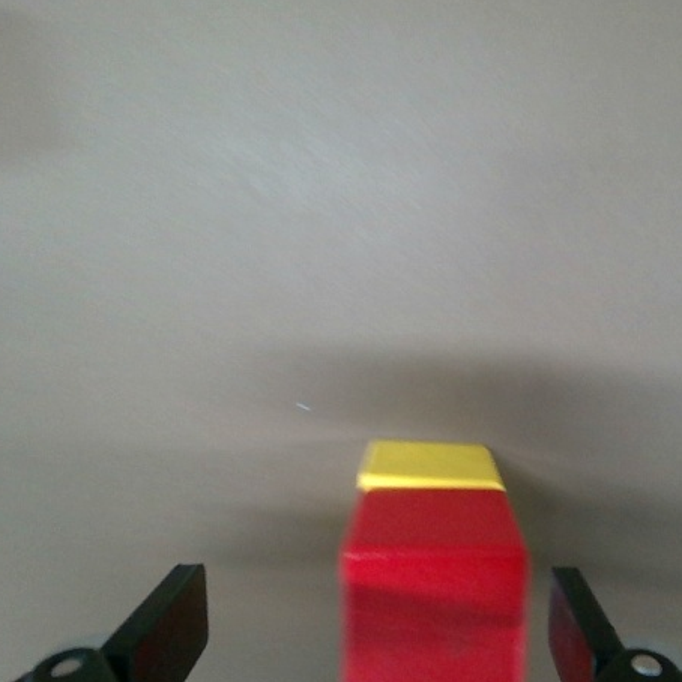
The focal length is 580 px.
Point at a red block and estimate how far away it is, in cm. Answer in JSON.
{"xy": [433, 559], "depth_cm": 15.7}
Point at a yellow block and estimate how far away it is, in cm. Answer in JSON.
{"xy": [397, 464], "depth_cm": 22.0}
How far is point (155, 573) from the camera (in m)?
0.257
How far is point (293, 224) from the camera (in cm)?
23.7
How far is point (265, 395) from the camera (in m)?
0.246
